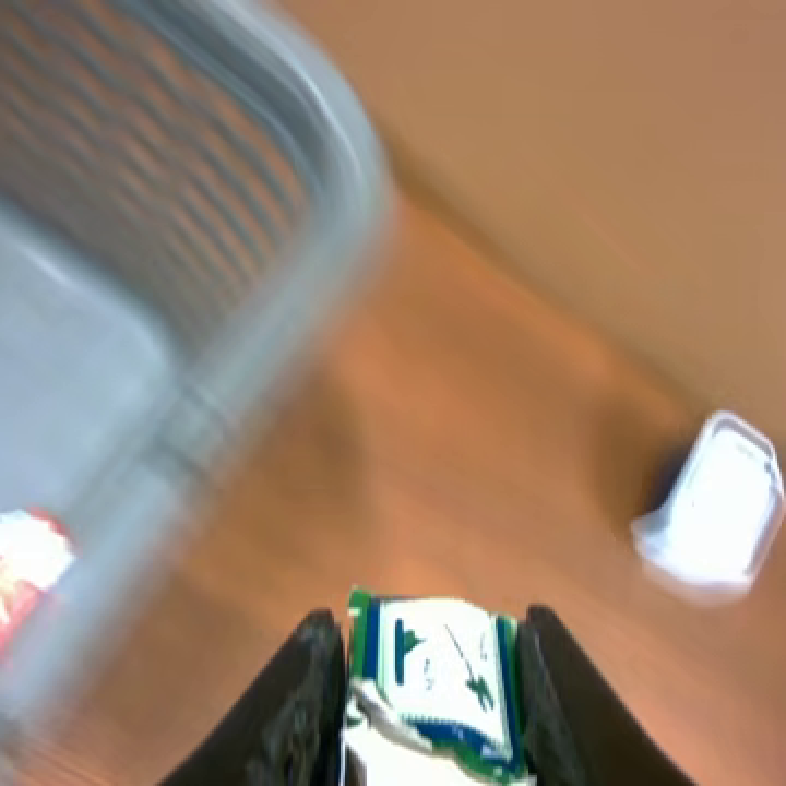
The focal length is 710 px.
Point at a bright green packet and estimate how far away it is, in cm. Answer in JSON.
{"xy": [429, 642], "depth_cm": 8.2}
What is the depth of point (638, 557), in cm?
64.5
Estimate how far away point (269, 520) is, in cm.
50.9
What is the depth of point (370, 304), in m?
0.598
